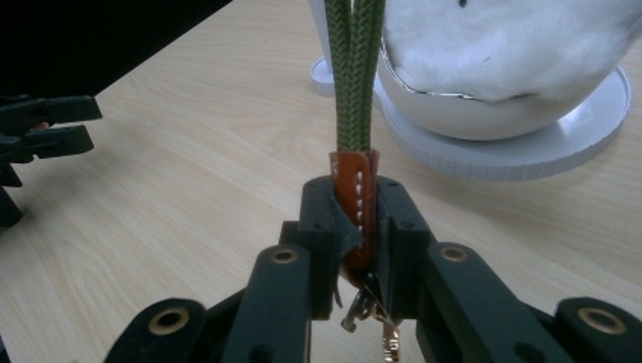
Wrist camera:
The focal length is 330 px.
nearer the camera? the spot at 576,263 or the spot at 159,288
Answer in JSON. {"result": "spot at 576,263"}
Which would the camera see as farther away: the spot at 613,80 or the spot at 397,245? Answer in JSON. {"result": "spot at 613,80"}
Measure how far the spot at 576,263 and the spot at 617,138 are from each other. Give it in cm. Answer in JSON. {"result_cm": 10.3}
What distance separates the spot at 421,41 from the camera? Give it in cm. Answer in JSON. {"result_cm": 19.4}
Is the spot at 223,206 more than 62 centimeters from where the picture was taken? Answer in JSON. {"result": false}
